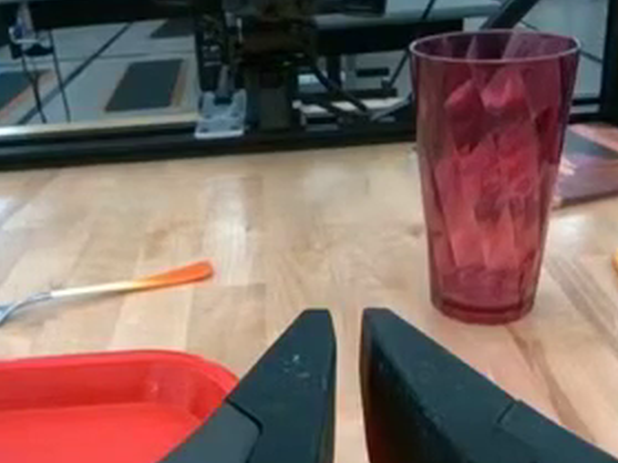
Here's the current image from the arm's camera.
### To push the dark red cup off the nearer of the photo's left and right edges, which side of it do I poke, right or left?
Left

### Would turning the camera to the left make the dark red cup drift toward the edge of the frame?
Yes

